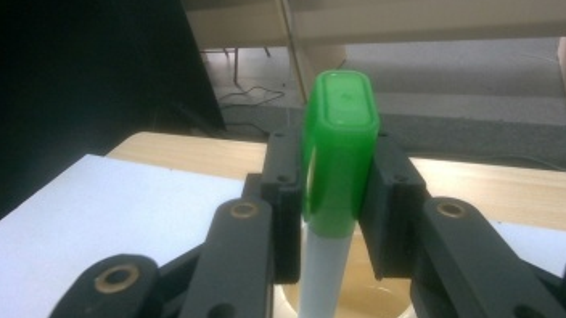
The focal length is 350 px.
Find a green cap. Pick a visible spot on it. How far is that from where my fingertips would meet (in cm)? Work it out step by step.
Where the fingertips would meet: at (322, 156), depth ~ 11.2 cm
Green cap: at (341, 116), depth ~ 8.2 cm
Ahead = object depth - fingertip depth = 8.2 - 11.2 = -3.0 cm
Right of the fingertips ~ 0.2 cm
Down from the fingertips ~ -1.2 cm
Distance = sqrt(ahead**2 + right**2 + down**2) = sqrt((-3.0)**2 + 0.2**2 + (-1.2)**2) = 3.2 cm
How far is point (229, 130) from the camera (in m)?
1.85
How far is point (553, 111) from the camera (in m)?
1.39
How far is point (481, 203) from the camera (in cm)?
34.3
